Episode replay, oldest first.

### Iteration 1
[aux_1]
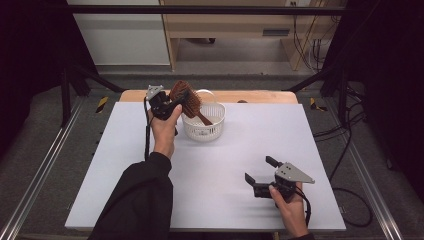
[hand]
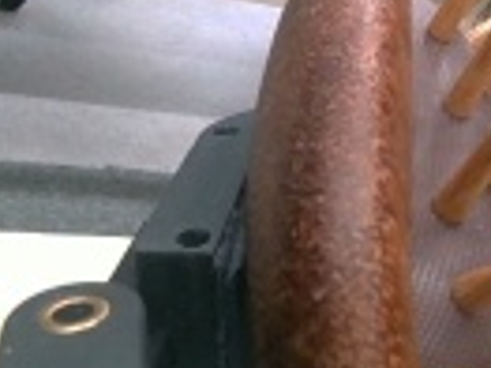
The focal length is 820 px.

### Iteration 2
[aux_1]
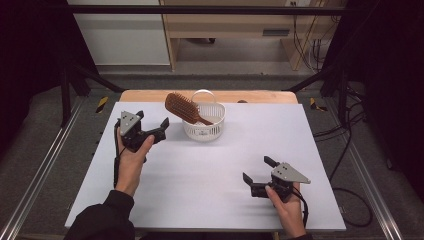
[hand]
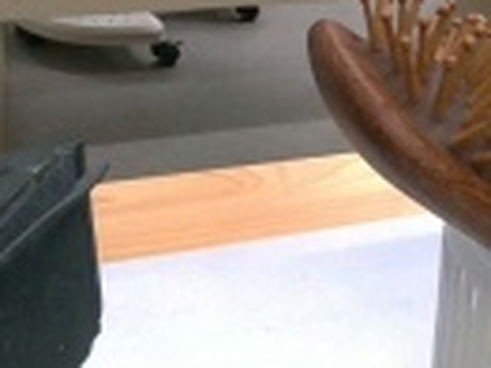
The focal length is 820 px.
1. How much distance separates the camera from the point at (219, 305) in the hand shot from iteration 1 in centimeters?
8.0 centimeters
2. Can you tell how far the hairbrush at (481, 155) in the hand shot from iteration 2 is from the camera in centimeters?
16.8 centimeters
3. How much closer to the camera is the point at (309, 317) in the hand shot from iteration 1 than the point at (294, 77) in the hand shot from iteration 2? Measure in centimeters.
182.1 centimeters
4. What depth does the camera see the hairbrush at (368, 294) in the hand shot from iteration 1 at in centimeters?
6.6 centimeters
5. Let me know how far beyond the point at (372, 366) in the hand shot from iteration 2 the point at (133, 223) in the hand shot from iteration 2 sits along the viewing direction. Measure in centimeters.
11.4 centimeters
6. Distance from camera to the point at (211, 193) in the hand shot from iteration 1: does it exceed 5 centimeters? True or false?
true
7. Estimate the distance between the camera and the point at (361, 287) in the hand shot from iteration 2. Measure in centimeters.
35.6 centimeters
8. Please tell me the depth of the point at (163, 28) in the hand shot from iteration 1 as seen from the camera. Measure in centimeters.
190.2 centimeters
